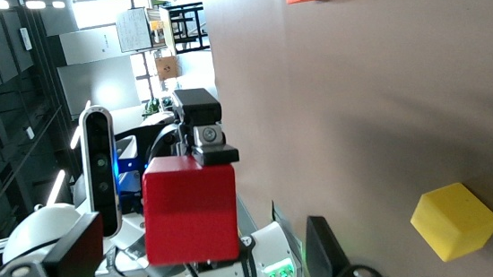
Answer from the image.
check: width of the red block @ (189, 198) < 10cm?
Yep
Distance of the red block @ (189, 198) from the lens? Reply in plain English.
The red block @ (189, 198) sits 19.8cm from the camera.
